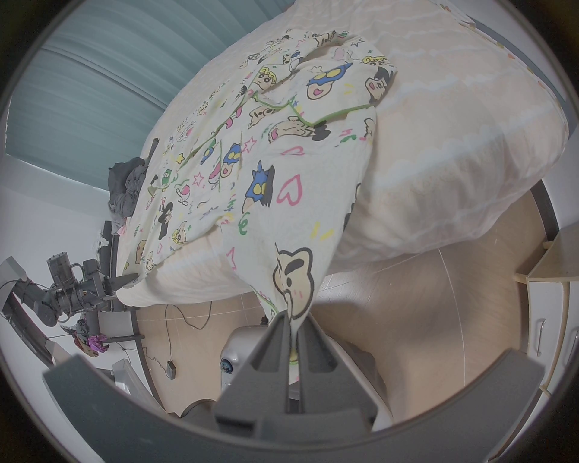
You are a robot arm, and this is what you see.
The surface at (148,237) lies at roughly 0.272m from the camera.
The surface at (224,220) lies at roughly 0.146m from the camera.
The surface at (410,124) lies at roughly 0.099m from the camera.
The surface at (174,115) lies at roughly 0.549m from the camera.
